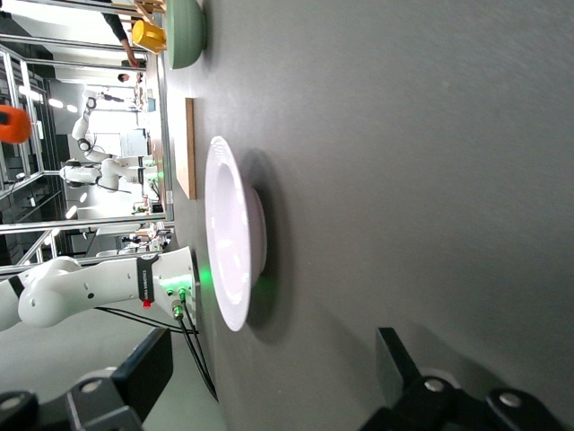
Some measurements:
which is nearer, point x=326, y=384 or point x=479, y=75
Point x=479, y=75 is closer to the camera.

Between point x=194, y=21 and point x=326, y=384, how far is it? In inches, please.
Somewhere around 22.2 inches.

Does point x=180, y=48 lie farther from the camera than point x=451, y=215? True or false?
True

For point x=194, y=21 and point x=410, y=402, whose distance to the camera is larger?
I'd go with point x=194, y=21.

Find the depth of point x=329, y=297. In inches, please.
About 9.6 inches.

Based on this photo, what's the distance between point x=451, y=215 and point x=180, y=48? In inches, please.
About 21.9 inches.

